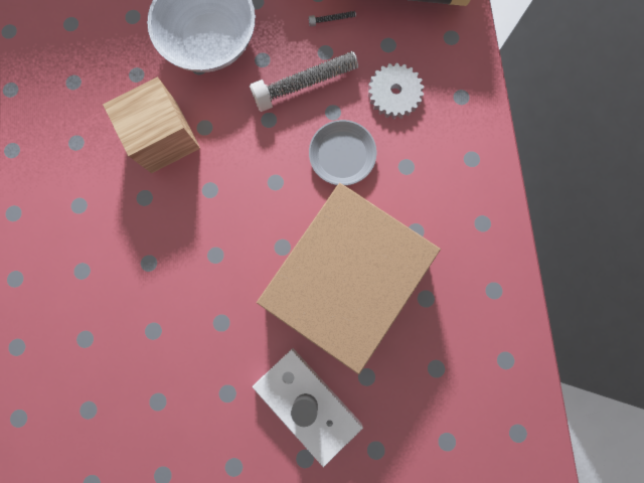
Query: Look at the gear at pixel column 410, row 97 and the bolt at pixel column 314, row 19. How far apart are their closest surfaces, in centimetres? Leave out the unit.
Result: 5.7
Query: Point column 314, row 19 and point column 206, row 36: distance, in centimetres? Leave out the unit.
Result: 10.1
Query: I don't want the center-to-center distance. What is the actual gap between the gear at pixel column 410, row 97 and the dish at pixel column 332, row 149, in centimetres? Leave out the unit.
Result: 2.1
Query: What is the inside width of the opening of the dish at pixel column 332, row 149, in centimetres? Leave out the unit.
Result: 5.7
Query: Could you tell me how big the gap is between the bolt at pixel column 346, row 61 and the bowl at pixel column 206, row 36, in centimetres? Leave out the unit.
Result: 2.4
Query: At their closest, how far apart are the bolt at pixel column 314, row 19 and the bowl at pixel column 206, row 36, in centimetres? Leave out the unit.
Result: 5.1
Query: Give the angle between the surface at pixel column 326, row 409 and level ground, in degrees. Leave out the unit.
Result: 0
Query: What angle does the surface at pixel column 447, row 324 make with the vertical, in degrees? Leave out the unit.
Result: 90
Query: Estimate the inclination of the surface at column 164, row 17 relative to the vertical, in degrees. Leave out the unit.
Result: 30
